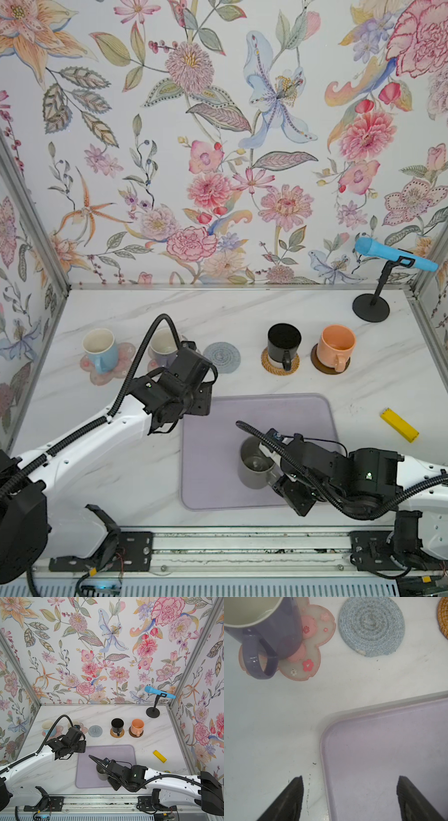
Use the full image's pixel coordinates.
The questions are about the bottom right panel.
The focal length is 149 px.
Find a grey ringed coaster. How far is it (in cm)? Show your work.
Pixel: (371, 623)
Opposite edges: (338, 627), (404, 619)
Size in the image = √((404 − 338)² + (627 − 619)²) = 66 px
Real size ≈ 10.8 cm
Depth = focal length × real size / size in the image = 149 × 10.8 / 66 = 24.4 cm
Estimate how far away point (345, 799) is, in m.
0.201
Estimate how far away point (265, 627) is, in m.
0.148
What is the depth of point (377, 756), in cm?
21.1
